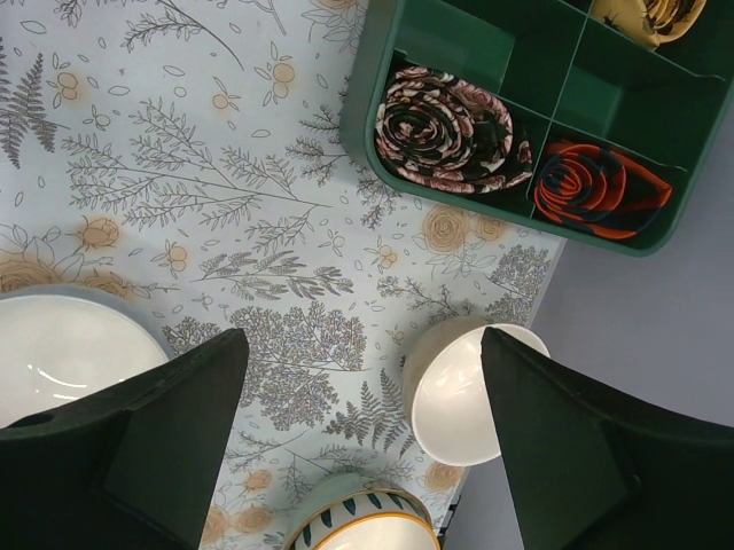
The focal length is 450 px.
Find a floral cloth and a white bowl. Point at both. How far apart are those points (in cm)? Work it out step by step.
Floral cloth: pixel (447, 136), depth ≈ 28.1 cm
White bowl: pixel (444, 390), depth ≈ 37.8 cm
Gap in the image plane ≈ 18.2 cm
Depth gap = 37.8 - 28.1 = 9.7 cm
Straight-line distance = √(gap in the image plane² + depth gap²) = √(18.2² + 9.7²) = 20.6 cm
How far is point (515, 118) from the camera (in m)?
0.27
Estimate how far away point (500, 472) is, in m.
0.44
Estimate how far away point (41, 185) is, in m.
0.25
